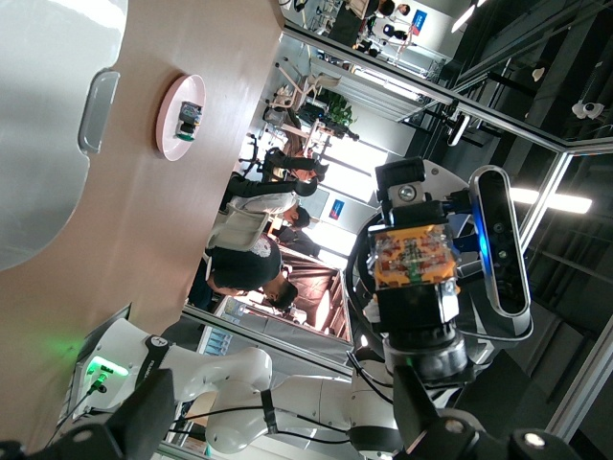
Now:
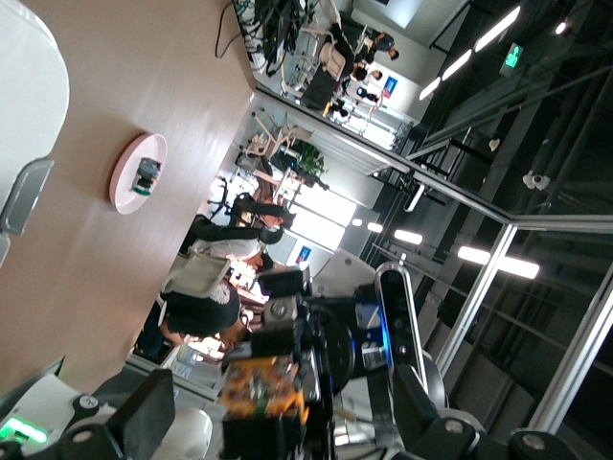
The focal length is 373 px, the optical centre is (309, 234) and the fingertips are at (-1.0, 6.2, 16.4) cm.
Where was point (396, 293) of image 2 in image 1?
[494, 197]
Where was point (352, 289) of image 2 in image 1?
[444, 197]
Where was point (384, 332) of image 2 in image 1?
[482, 236]
